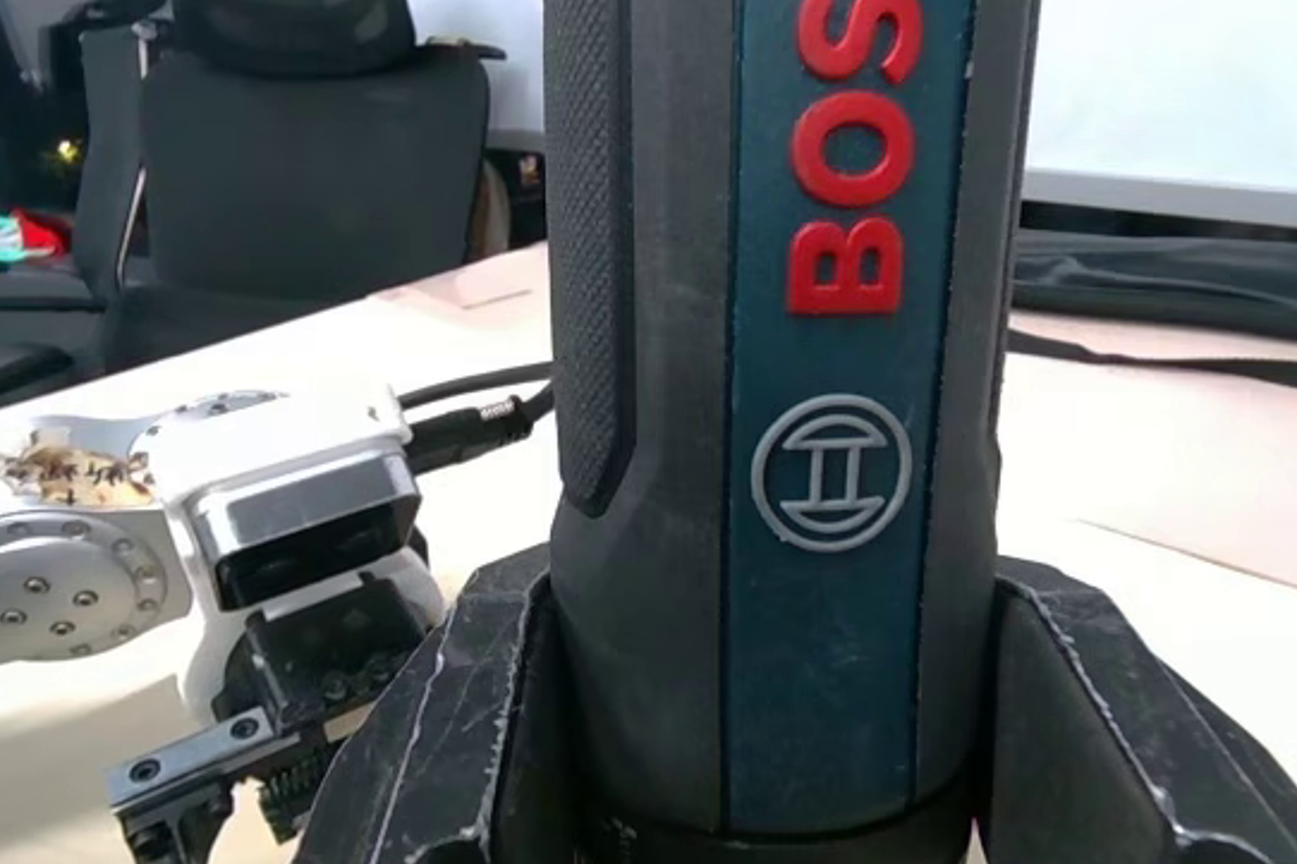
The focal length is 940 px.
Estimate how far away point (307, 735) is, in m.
0.186
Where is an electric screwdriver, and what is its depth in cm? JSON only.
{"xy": [786, 82], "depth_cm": 6.1}
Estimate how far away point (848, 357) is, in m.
0.065
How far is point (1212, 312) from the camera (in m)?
0.519
